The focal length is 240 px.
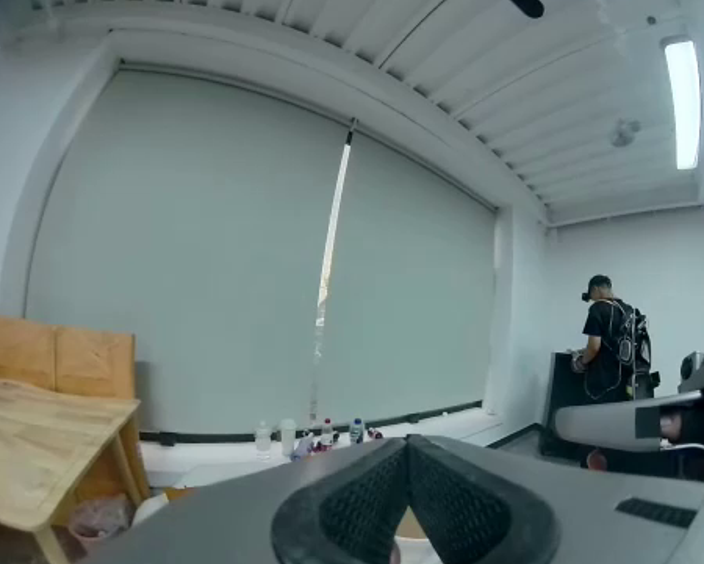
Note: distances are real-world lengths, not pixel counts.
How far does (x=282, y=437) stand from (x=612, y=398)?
2.276 meters

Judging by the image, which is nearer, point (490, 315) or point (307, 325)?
point (307, 325)

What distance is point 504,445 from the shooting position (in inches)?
70.83

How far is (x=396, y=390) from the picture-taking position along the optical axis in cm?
160.1

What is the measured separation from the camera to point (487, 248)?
7.500 feet

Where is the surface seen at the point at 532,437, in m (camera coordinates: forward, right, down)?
(1.900, 2.097, 1.806)

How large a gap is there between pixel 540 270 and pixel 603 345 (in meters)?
1.634

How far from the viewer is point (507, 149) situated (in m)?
1.994

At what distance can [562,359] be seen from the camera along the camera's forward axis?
1.691 meters

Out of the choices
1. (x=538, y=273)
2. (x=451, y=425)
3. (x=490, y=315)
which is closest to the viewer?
(x=451, y=425)

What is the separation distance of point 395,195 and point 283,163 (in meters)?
0.825

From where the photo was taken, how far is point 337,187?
1.601 metres

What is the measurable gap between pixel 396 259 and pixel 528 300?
1.779m

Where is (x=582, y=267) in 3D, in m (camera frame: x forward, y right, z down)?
(2.260, 2.968, -0.334)

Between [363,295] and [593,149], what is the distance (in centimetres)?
263.7

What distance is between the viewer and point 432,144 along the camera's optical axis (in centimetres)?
184.1

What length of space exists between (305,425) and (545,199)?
372.1cm

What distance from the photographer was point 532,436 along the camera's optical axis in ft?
6.346

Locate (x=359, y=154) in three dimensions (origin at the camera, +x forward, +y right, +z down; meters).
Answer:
(1.709, 0.027, -0.942)

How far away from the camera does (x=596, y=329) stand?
3.683 feet

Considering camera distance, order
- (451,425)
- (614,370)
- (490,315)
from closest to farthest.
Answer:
(614,370) < (451,425) < (490,315)

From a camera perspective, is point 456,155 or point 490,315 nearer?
point 456,155
